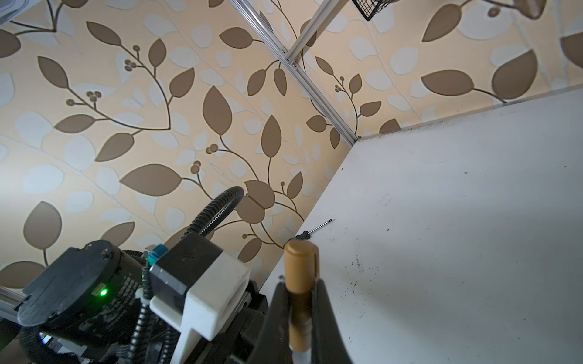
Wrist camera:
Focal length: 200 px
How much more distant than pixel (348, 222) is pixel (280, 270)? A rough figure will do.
Approximately 9 cm
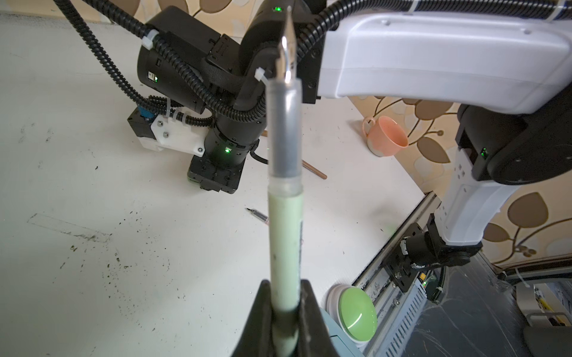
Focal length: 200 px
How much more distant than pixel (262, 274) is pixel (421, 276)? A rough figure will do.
Approximately 14 cm
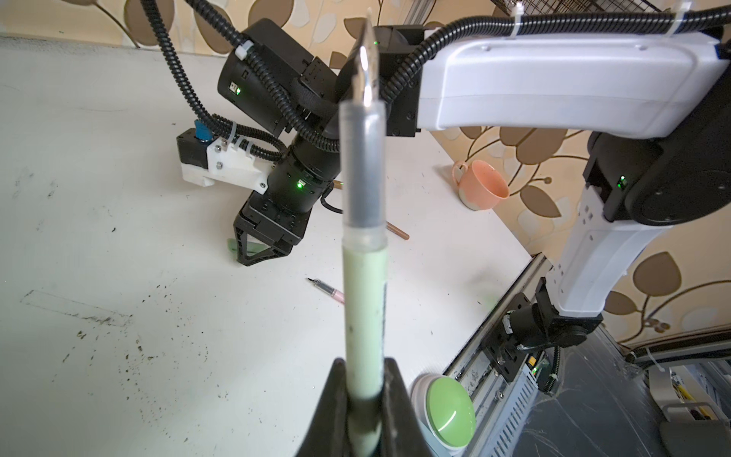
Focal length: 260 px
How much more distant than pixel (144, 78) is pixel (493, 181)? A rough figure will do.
Approximately 22 cm
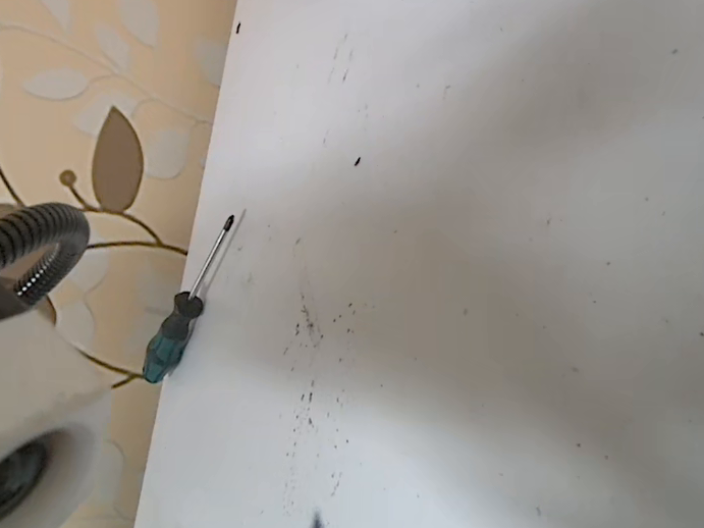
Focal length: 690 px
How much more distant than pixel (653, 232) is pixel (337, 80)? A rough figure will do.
Approximately 24 cm
